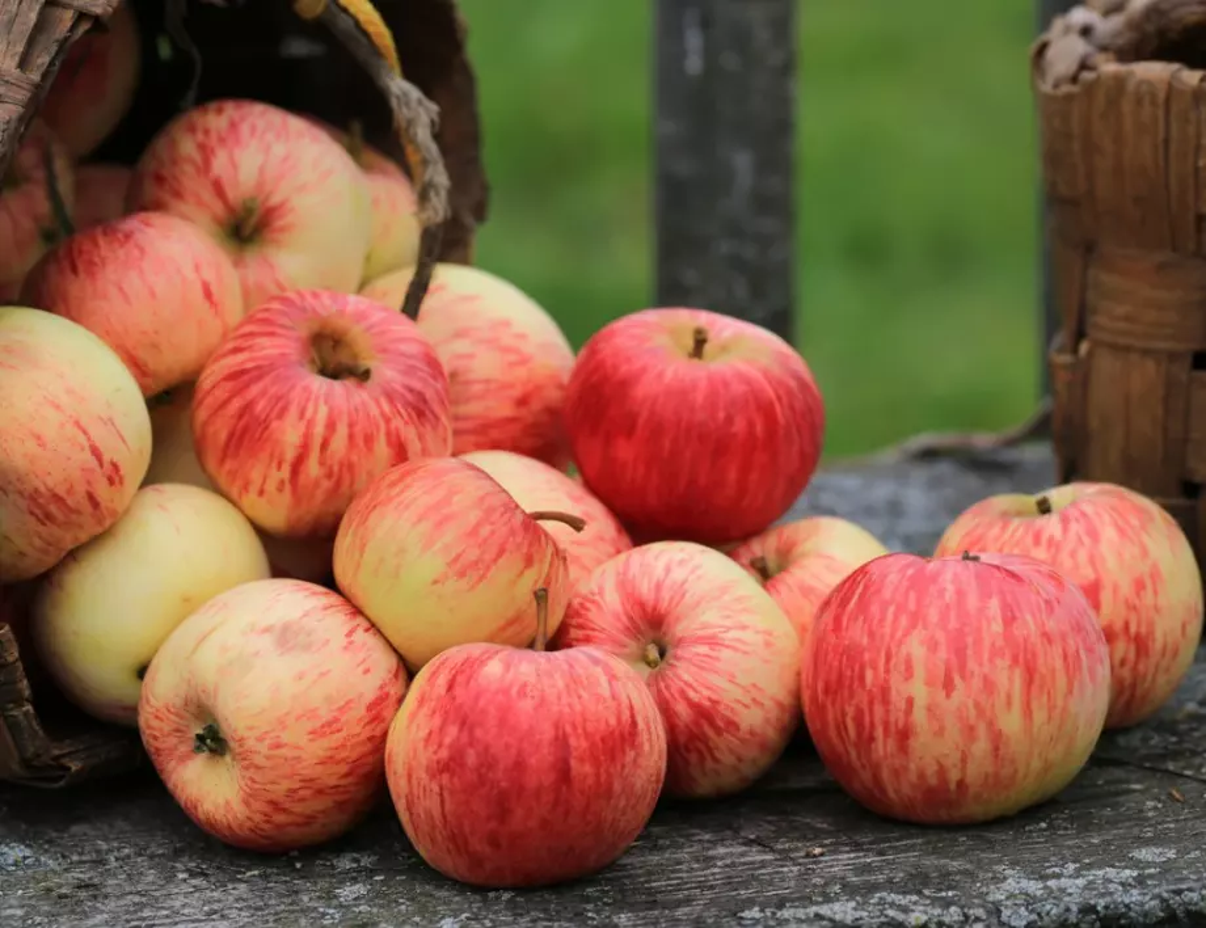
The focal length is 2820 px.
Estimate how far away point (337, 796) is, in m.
0.723
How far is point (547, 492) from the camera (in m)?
0.804
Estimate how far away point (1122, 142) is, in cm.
86.6
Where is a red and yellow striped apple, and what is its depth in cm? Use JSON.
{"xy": [953, 686], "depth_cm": 71.8}
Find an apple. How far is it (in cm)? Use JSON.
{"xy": [525, 763], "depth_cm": 68.6}
